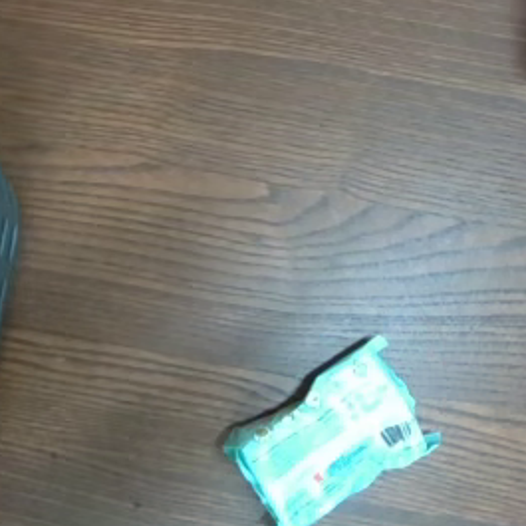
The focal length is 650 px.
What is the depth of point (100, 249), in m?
0.419
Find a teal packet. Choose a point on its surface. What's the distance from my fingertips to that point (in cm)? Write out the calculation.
Where the fingertips would meet: pixel (254, 508), depth ≈ 9.5 cm
Teal packet: pixel (316, 449), depth ≈ 38.4 cm
Forward = object depth - fingertip depth = 38.4 - 9.5 = 28.9 cm
Right of the fingertips ≈ 3.4 cm
Down from the fingertips ≈ 6.7 cm
Straight-line distance = √(forward² + right² + down²) = √(28.9² + 3.4² + 6.7²) = 29.9 cm
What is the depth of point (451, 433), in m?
0.417
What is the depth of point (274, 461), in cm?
37.6
